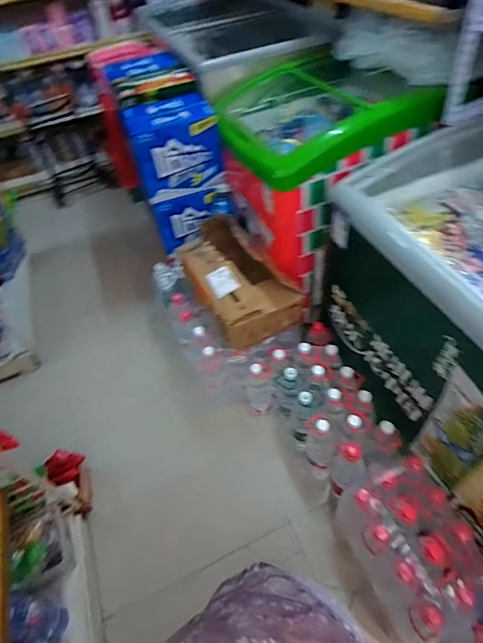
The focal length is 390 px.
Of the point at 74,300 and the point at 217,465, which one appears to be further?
the point at 74,300

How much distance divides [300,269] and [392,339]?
382 mm

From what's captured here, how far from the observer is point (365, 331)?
115.8 cm

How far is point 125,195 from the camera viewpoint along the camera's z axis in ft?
8.393

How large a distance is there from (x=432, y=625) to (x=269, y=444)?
2.407 feet

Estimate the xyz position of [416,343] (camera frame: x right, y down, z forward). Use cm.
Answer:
(50.8, 5.9, 114.9)

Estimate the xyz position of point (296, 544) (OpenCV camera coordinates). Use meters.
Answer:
(0.165, 0.663, 1.254)

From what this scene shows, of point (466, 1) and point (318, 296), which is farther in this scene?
point (318, 296)

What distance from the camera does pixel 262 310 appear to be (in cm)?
122.5

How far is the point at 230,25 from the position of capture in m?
1.937

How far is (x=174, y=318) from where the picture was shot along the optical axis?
1576 millimetres

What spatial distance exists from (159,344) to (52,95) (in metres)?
1.589

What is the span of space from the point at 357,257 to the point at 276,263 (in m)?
0.276

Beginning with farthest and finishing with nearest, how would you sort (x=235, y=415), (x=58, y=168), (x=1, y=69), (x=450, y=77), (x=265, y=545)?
(x=58, y=168)
(x=1, y=69)
(x=235, y=415)
(x=265, y=545)
(x=450, y=77)

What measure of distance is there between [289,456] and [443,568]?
1.973 ft

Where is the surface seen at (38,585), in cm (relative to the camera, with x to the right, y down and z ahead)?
(-53.6, 68.8, 110.5)

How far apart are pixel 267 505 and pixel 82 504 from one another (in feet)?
2.196

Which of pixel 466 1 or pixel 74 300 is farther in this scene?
pixel 74 300

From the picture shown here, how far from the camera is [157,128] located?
127.5cm

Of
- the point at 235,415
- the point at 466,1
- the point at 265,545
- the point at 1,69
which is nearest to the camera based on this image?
the point at 466,1

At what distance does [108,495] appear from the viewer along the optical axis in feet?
5.490

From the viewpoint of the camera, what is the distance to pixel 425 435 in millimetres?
1045

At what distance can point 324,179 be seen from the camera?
44.02 inches
